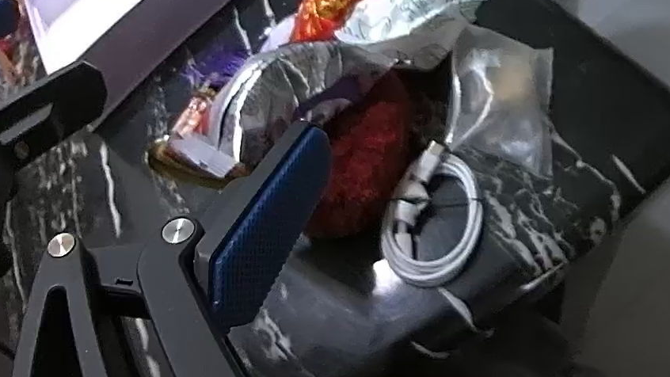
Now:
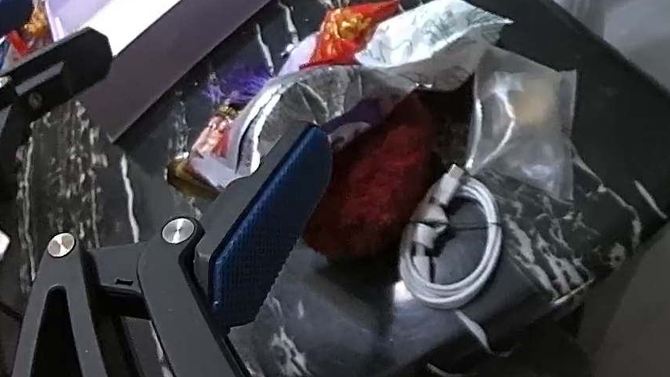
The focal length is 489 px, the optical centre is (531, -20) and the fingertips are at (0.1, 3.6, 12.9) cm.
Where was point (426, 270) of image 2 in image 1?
[408, 247]
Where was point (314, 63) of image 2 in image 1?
[294, 41]
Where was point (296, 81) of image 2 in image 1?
[277, 56]
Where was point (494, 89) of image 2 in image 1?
[472, 65]
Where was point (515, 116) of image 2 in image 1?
[493, 91]
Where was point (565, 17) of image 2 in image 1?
out of view
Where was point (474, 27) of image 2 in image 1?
[452, 4]
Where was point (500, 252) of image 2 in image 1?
[481, 228]
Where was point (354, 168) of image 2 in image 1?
[334, 145]
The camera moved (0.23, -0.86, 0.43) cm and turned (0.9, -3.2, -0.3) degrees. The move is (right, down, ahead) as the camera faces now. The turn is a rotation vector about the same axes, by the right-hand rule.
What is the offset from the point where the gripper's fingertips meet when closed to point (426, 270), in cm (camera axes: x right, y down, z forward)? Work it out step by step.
Match in image 1: (408, 247)
Lens distortion: too large to triangulate
Depth ≈ 21.6 cm
Right of the camera ≈ -5.4 cm
Down from the camera ≈ 14.9 cm
From the fingertips = (right, down, depth) - fingertips = (-5.4, 14.9, 21.6) - (0.1, 3.6, 12.9) = (-5.5, 11.3, 8.7) cm
Between the fingers? no
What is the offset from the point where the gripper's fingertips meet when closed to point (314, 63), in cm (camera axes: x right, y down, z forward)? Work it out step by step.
Match in image 1: (294, 41)
Lens distortion: too large to triangulate
Depth ≈ 27.0 cm
Right of the camera ≈ -13.0 cm
Down from the camera ≈ 5.0 cm
From the fingertips = (right, down, depth) - fingertips = (-13.0, 5.0, 27.0) - (0.1, 3.6, 12.9) = (-13.1, 1.4, 14.1) cm
Between the fingers? no
